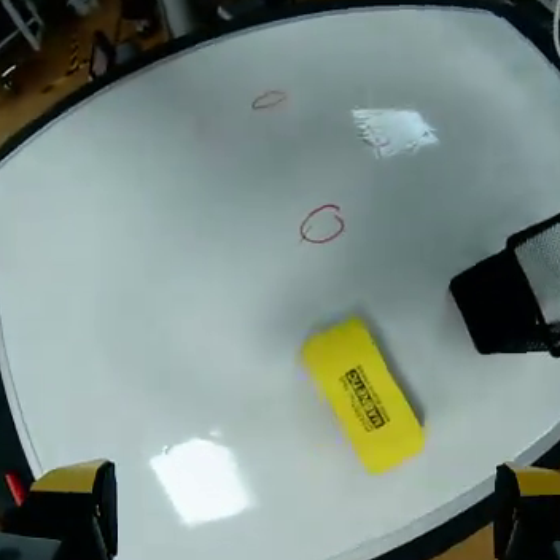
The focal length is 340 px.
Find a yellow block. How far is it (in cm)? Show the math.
Location: (346, 363)
Edges: (334, 411), (394, 378)
Size in pixels = sqrt((394 - 334)**2 + (411 - 378)**2) = 68 px
Physical size ~ 4.8 cm
Distance = focal length * physical size / size in pixels = 340 * 4.8 / 68 = 24.0 cm
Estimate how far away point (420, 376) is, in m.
0.255
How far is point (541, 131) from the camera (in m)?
0.295
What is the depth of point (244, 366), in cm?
25.5
